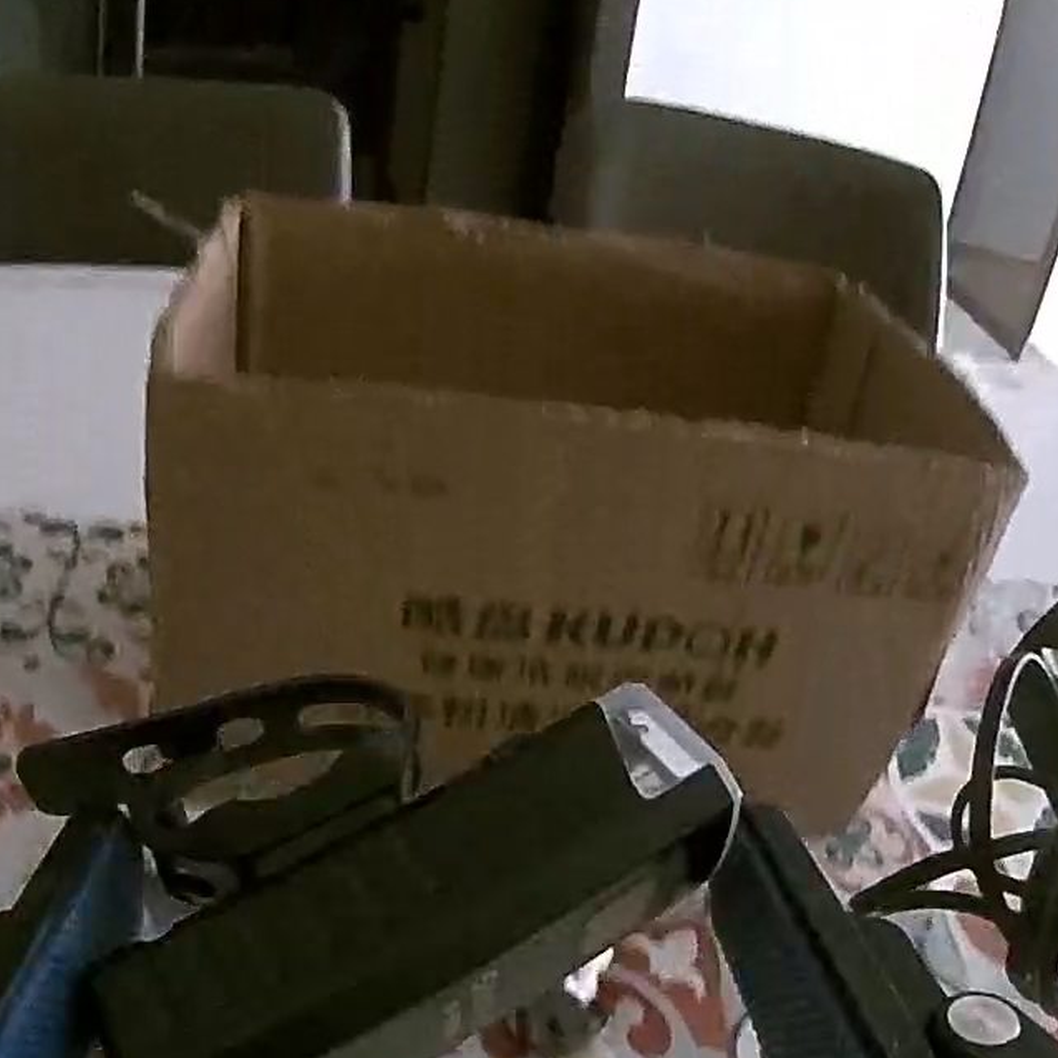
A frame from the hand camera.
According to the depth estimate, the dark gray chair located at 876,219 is eighty-three centimetres from the camera.
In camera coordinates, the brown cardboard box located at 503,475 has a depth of twenty-four centimetres.
